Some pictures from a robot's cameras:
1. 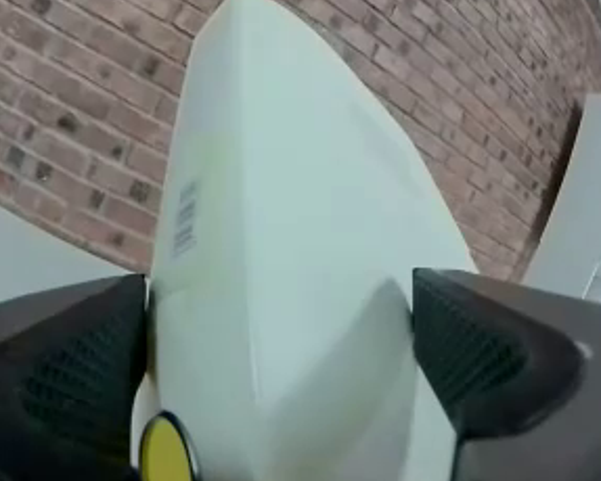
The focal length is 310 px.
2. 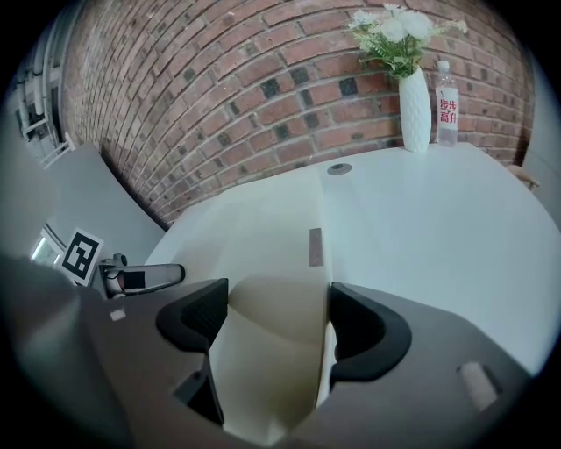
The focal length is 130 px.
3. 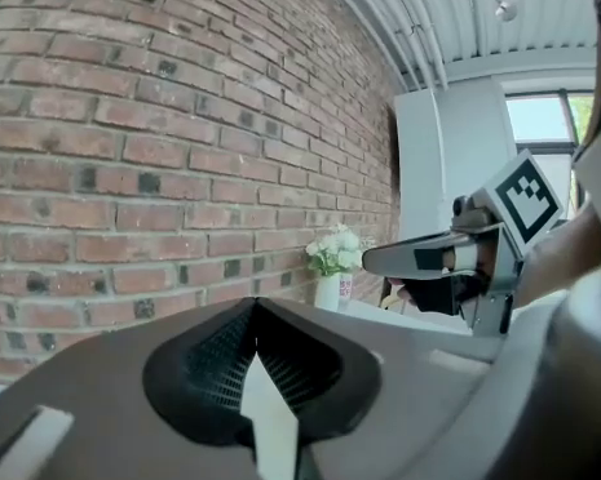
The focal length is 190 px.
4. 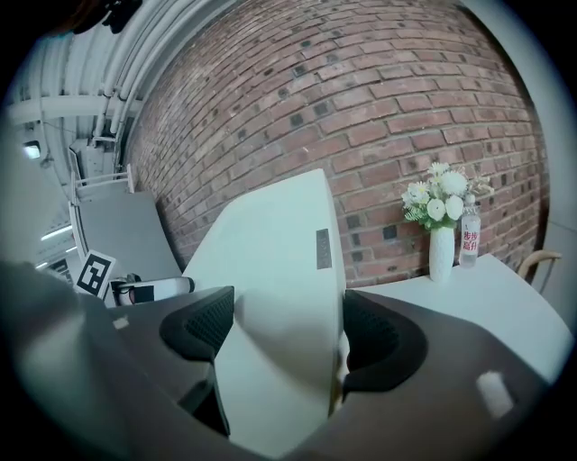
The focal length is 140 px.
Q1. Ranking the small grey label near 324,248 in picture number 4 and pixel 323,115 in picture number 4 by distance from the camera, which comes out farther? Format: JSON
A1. {"value": "pixel 323,115 in picture number 4"}

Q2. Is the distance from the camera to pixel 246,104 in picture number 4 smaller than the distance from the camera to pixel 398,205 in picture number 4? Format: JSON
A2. {"value": false}

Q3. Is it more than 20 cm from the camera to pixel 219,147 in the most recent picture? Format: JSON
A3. {"value": true}

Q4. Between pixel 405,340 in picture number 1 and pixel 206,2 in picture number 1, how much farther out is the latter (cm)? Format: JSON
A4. {"value_cm": 38.3}

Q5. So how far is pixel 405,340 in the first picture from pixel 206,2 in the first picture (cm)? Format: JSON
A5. {"value_cm": 65.7}

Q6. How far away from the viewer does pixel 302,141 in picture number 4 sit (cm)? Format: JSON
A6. {"value_cm": 36.7}

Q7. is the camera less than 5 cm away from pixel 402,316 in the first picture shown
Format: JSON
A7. {"value": false}

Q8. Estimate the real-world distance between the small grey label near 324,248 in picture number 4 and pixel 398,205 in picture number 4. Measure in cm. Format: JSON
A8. {"value_cm": 37.3}

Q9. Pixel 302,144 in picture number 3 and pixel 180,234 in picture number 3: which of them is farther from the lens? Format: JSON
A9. {"value": "pixel 302,144 in picture number 3"}

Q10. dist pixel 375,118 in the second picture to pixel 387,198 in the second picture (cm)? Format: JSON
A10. {"value_cm": 24.4}

